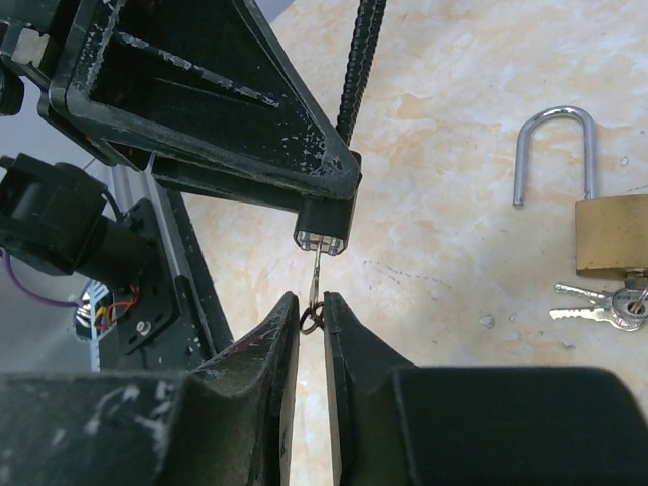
(1) With x increasing rightward, is the step dx from the small silver key at [613, 306] to the image centre positive?
Solution: No.
(2) If the photo were rotated 90 degrees clockwise, which would be further left: the lock at [611, 223] or the small silver key at [613, 306]?
Solution: The small silver key.
(3) If you crop this photo a little at a time from the top edge, which of the lock at [611, 223] or the small silver key at [613, 306] gets cut off first?
Solution: The lock.
(4) Would shifting the gripper slightly leftward, as seen by the camera, bring it nearer to the small silver key at [613, 306]?
Solution: No.
